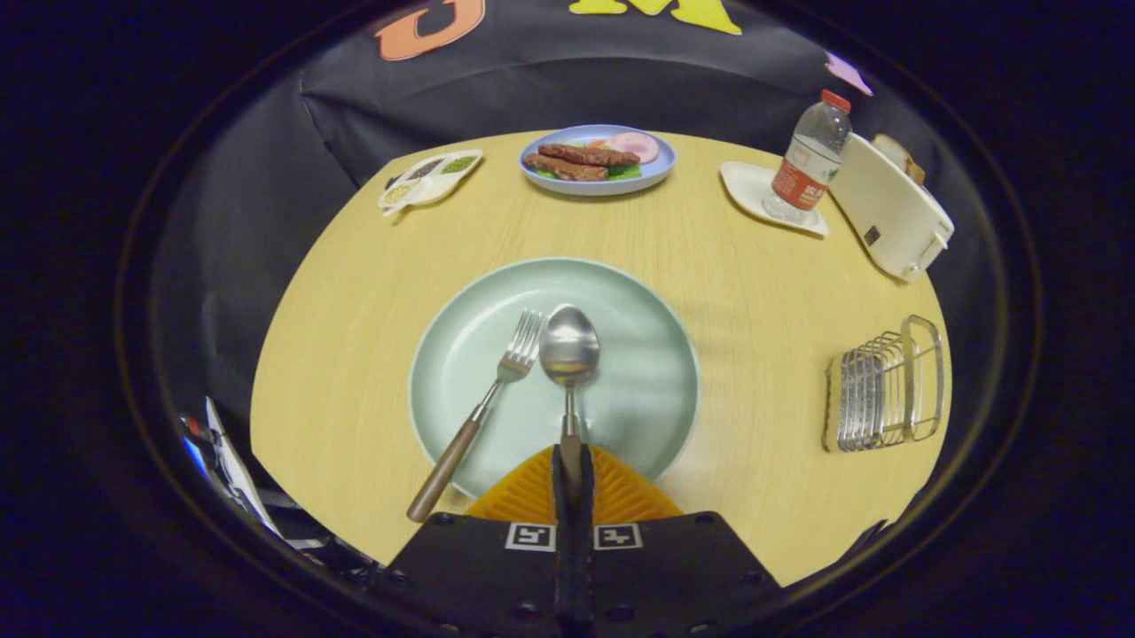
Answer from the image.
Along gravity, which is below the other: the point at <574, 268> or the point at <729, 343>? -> the point at <729, 343>
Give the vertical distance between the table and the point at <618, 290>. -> 1.9 cm
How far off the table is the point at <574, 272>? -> 2.1 cm
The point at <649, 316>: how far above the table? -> 1.7 cm
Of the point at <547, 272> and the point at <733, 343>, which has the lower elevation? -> the point at <733, 343>
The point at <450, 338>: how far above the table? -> 1.5 cm
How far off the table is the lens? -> 20.4 cm
